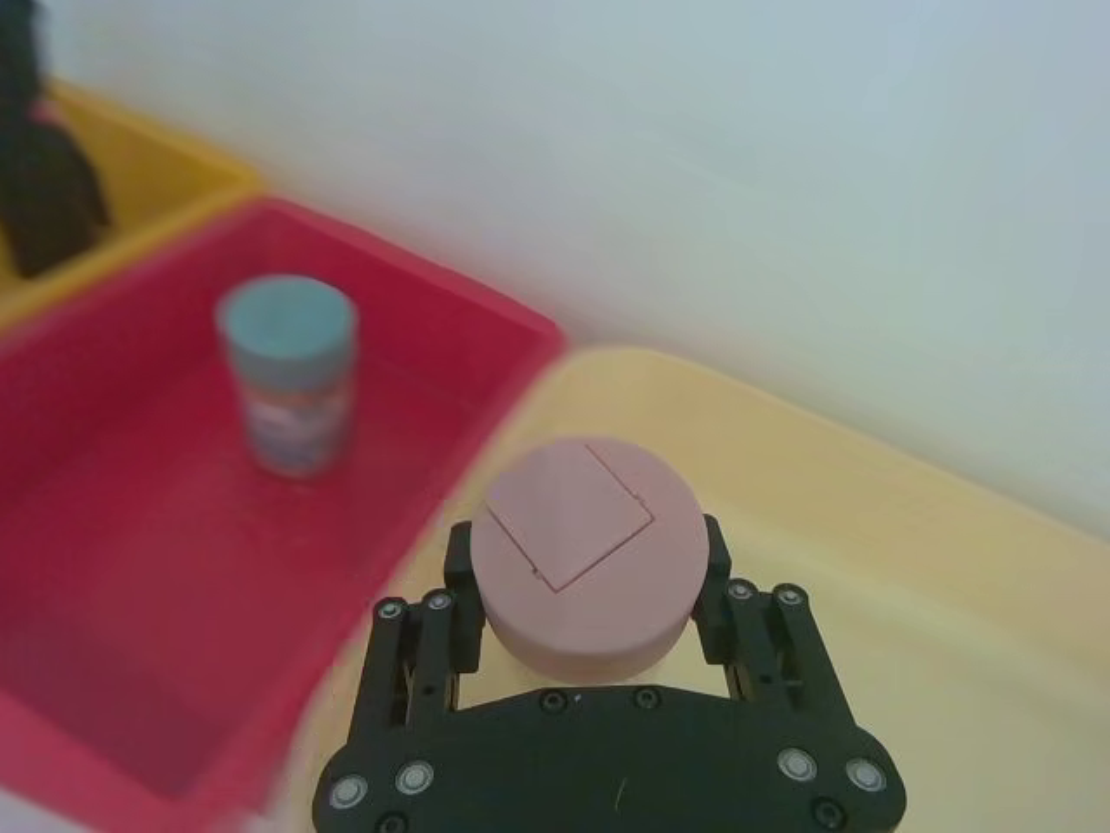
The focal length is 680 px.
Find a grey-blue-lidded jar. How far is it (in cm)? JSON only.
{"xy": [287, 325], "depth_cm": 26.0}
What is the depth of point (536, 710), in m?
0.117
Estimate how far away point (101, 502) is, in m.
0.283
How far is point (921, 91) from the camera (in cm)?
24.4
